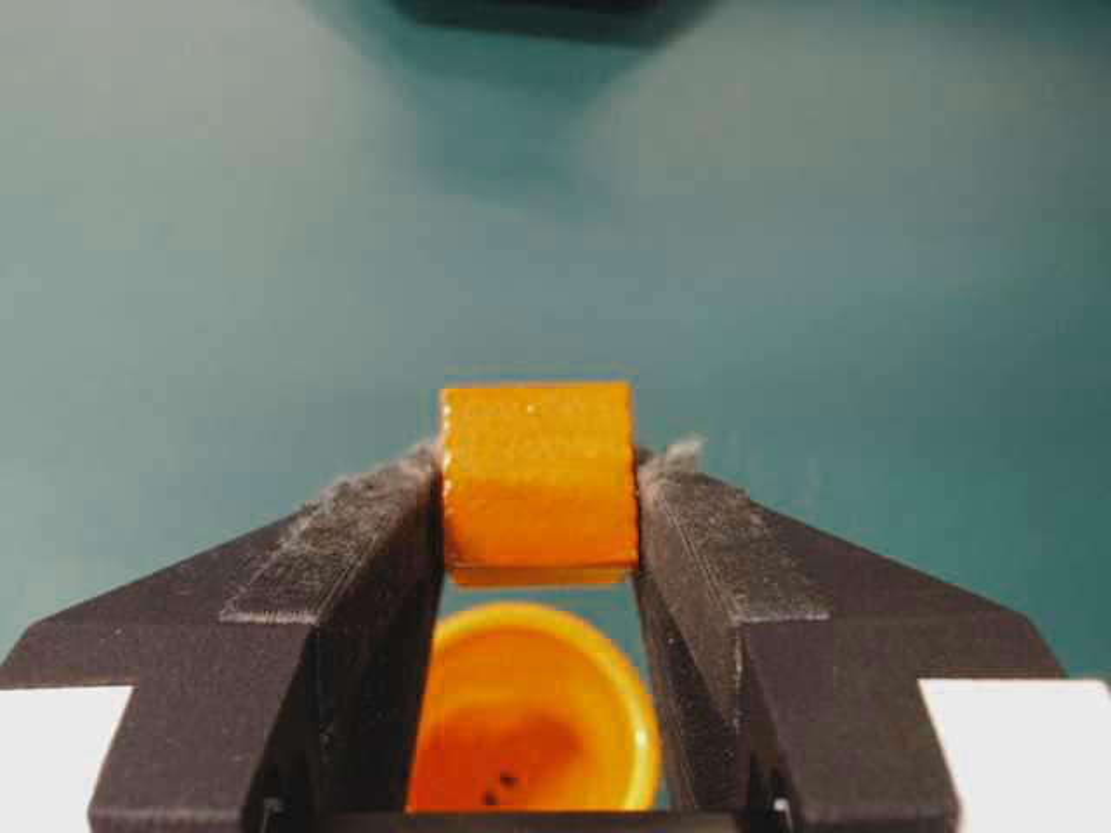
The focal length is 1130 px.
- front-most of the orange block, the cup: orange block
